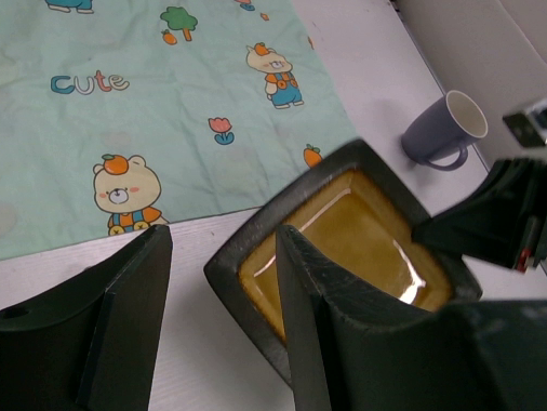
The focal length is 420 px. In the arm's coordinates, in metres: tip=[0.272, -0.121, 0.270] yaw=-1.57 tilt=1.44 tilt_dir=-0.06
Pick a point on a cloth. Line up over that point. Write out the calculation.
Cloth: pixel (51, 117)
Going straight down, the gripper lands at: (99, 350)
Error right in the picture ≈ -0.082 m
Error up in the picture ≈ 0.214 m
Picture right, in the arm's axes = (cos(yaw), sin(yaw)) = (cos(-1.57), sin(-1.57)) = (0.001, -1.000)
Picture up, in the arm's axes = (-sin(yaw), cos(yaw)) = (1.000, 0.001)
Move = error right × picture right + error up × picture up = -0.082 × (0.001, -1.000) + 0.214 × (1.000, 0.001) = (0.214, 0.082) m
Goal = tip + move = (0.272, -0.121) + (0.214, 0.082) = (0.486, -0.039) m
Distance to move = √(0.214² + 0.082²) = 0.229 m
Lined up before moving (within 0.02 m)? 0.229 ≥ 0.02, so no
